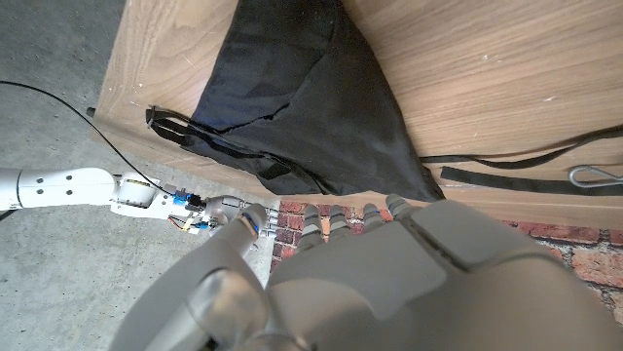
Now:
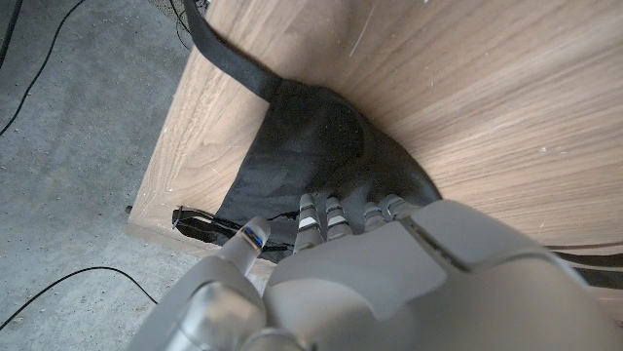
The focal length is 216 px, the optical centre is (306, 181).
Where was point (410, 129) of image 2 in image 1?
[380, 25]
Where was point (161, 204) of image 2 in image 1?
[130, 102]
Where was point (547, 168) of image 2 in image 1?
[486, 76]
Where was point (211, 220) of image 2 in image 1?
[187, 123]
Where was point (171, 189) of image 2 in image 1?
[141, 84]
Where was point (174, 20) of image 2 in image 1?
out of view
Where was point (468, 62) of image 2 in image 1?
out of view
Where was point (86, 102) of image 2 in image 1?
out of view
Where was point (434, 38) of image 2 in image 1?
out of view
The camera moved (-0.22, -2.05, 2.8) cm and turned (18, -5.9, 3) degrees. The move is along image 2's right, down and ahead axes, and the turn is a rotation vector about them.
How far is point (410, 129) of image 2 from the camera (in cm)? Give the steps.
Same point in image 1: (380, 25)
Lens distortion: small, but non-square pixels can throw off triangulation
Depth ≈ 13.5 cm
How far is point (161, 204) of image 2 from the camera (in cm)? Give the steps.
Same point in image 1: (130, 102)
Lens distortion: small, but non-square pixels can throw off triangulation
Depth ≈ 37.6 cm
